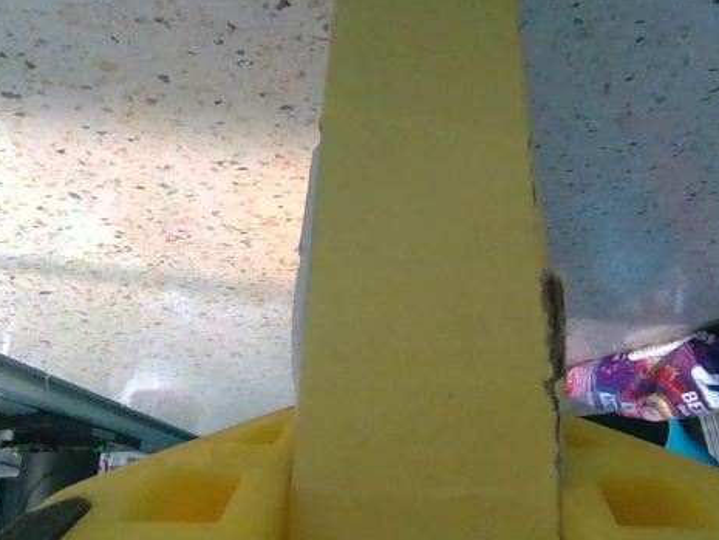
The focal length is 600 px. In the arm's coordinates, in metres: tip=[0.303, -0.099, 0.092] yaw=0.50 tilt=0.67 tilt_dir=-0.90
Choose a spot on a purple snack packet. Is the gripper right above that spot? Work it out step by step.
Purple snack packet: pixel (698, 373)
Going straight down, the gripper lands at: (370, 30)
Offset right in the picture ~ 0.202 m
Offset up in the picture ~ -0.330 m
Picture right, in the arm's axes = (cos(yaw), sin(yaw)) = (cos(0.50), sin(0.50)) = (0.878, 0.479)
Picture up, in the arm's axes = (-sin(yaw), cos(yaw)) = (-0.479, 0.878)
Move = offset right * picture right + offset up * picture up = 0.202 * (0.878, 0.479) + (-0.330) * (-0.479, 0.878) = (0.335, -0.193) m
New position = tip + move = (0.303, -0.099) + (0.335, -0.193) = (0.638, -0.292) m
Distance to move = sqrt(0.335**2 + (-0.193)**2) = 0.387 m
Lined up (within 0.02 m)? 0.387 >= 0.02, so no
